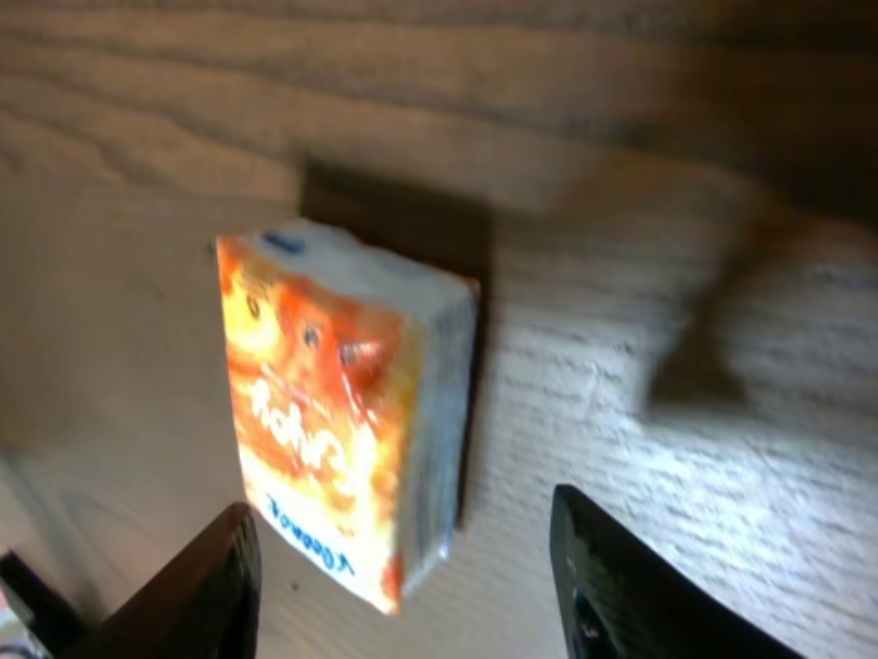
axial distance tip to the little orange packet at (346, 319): 2.3 cm
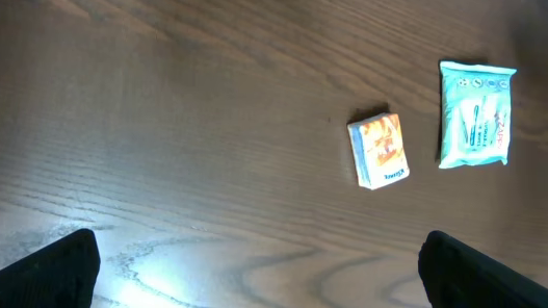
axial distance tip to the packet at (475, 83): 33.9 cm
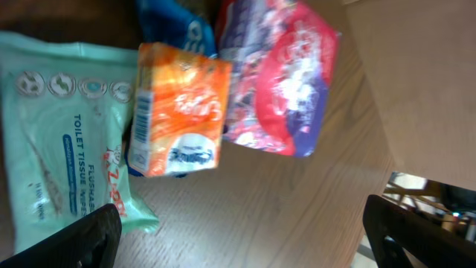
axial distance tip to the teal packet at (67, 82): 5.8 cm
